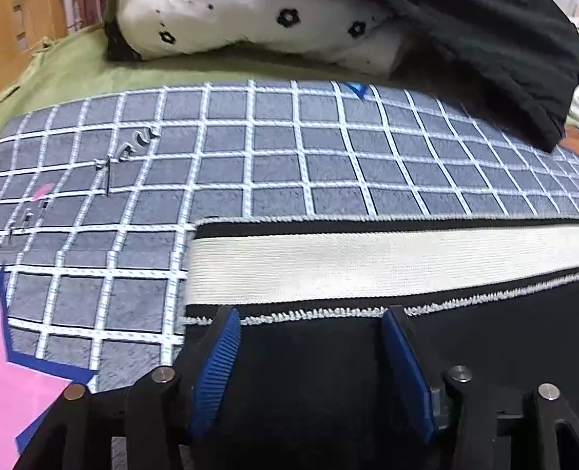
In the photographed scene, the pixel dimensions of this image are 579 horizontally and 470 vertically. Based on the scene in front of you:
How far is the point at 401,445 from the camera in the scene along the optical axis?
3.46 inches

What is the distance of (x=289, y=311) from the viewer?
0.115m

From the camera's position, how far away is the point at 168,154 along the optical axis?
24.6 cm

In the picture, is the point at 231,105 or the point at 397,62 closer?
the point at 231,105

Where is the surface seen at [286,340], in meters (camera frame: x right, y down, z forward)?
(-0.002, 0.038, 0.111)

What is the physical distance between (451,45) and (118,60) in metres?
0.501

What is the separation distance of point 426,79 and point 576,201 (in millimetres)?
251

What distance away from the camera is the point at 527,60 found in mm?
265

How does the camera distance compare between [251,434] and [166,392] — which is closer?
[166,392]

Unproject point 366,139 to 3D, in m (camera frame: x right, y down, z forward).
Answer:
(0.069, -0.086, 0.269)

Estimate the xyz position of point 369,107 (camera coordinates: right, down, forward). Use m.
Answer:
(0.077, -0.125, 0.285)

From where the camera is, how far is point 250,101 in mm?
273

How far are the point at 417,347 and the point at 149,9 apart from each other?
46.1 centimetres

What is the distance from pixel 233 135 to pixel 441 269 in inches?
8.06

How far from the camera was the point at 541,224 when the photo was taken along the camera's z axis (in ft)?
0.427

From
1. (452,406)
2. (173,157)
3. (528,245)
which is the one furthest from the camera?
(173,157)

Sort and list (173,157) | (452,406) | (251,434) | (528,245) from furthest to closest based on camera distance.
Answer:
(173,157), (528,245), (251,434), (452,406)

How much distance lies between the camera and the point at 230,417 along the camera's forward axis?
0.096 metres

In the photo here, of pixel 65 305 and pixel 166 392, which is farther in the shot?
pixel 65 305

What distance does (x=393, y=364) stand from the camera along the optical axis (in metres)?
0.093

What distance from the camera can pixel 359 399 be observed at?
98 millimetres

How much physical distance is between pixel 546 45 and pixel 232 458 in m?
0.519

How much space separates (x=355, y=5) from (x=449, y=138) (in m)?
0.208
